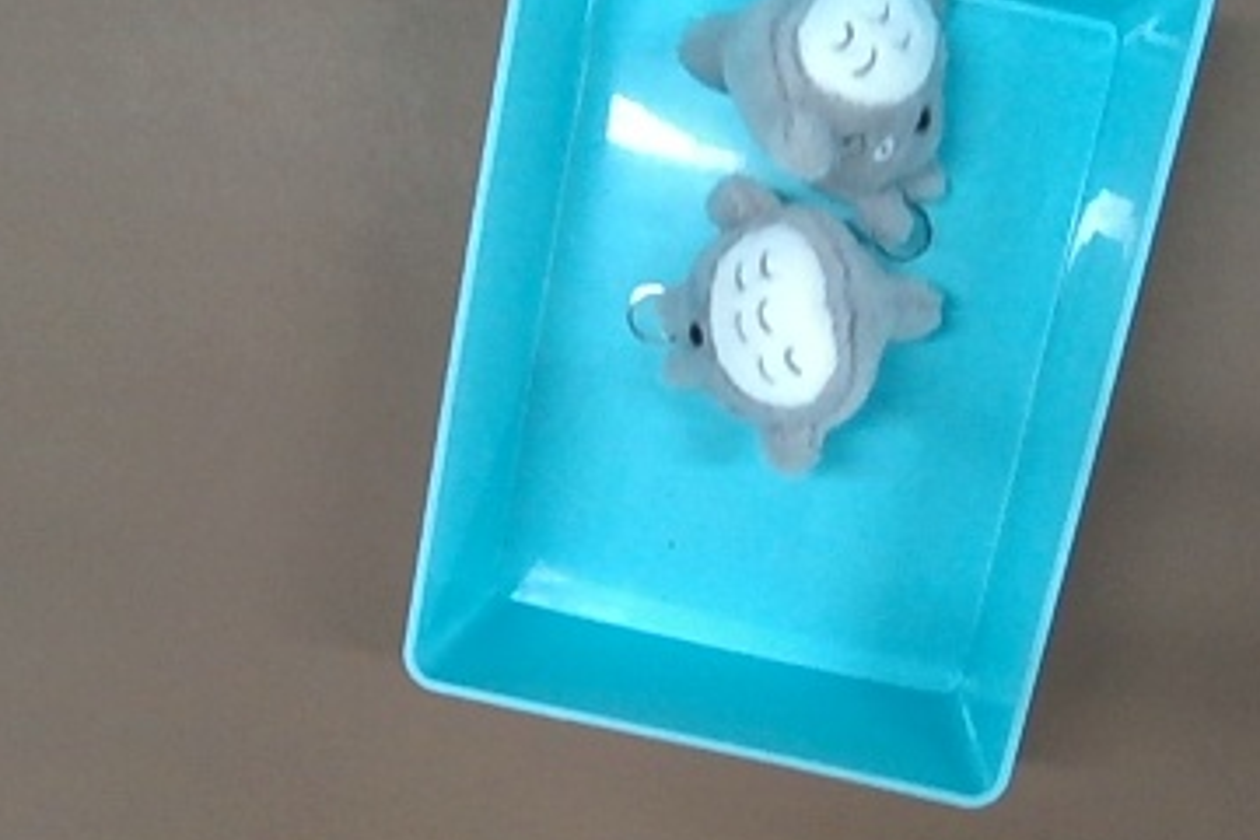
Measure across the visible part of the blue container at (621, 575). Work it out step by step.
Physical span ≈ 24.5 cm
Edge pixels: (469, 255), (1111, 383)
Span in pixels = √((1111 - 469)² + (383 - 255)²) = 655 px
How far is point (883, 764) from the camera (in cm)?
53.9
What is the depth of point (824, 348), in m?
0.526
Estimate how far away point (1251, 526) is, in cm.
60.1
